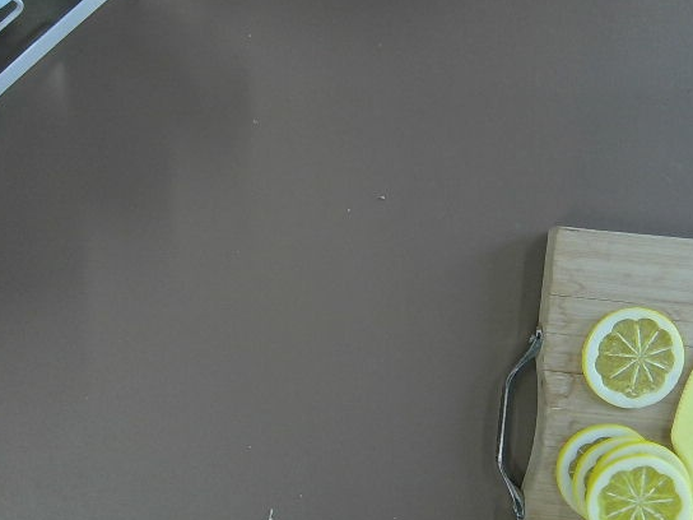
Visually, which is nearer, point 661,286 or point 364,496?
point 661,286

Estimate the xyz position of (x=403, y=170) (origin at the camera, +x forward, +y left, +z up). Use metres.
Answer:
(0.358, -0.034, 0.055)

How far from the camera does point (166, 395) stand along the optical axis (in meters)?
0.36

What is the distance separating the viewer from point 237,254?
14.19 inches

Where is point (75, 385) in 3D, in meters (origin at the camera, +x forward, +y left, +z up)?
(0.364, 0.165, -0.077)

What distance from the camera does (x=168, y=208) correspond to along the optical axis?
1.183ft

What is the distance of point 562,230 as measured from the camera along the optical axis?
1.119 feet

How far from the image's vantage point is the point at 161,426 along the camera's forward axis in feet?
1.19

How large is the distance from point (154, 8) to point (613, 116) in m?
0.29

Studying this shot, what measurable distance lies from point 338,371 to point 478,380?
8.5 centimetres

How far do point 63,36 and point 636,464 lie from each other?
1.366ft

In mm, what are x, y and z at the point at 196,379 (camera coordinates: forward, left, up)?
(363, 91, -73)

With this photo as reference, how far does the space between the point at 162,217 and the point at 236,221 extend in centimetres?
4.5

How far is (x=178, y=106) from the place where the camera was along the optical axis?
0.36m

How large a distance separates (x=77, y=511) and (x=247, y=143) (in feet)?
0.82

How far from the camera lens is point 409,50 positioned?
35.6 centimetres

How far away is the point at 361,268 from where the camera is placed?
35.9 cm

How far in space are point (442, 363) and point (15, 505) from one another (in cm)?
27.7

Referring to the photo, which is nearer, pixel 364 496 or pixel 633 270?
pixel 633 270

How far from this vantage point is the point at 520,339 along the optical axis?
14.12 inches
